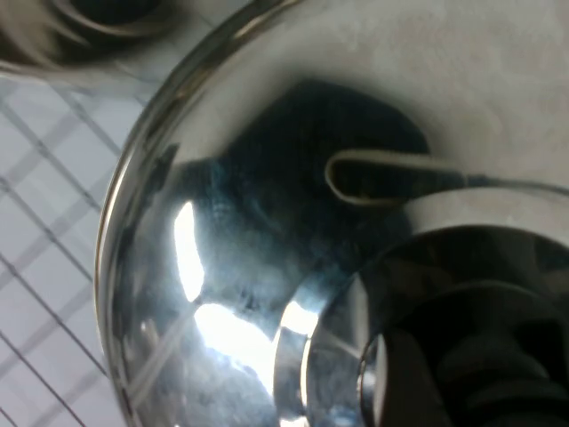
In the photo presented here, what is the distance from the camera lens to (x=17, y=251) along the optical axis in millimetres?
411

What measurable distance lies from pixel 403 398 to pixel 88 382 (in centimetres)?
38.4

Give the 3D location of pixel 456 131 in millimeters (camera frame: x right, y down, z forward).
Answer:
(54, -29, 169)

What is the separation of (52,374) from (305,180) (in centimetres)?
33.1

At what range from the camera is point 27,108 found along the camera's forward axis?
1.324ft

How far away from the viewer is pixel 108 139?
0.406 m

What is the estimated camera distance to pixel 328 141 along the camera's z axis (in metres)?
0.173

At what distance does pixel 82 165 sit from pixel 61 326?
124 millimetres

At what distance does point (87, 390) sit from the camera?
41.8 centimetres

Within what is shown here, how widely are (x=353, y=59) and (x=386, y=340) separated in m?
0.098

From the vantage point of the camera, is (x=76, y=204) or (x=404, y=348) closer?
(x=404, y=348)

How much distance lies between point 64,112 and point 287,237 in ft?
0.966

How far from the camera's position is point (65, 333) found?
16.34 inches

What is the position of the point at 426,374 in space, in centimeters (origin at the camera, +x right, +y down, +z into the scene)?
(2.5, 2.6, 9.4)

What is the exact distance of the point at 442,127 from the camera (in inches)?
6.68

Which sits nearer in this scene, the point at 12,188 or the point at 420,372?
the point at 420,372

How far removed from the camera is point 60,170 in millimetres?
407

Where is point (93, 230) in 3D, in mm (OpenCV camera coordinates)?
(-143, 4, 410)

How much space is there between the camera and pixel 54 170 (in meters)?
0.407

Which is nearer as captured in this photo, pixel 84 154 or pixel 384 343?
pixel 384 343

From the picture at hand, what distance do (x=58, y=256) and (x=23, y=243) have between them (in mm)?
28
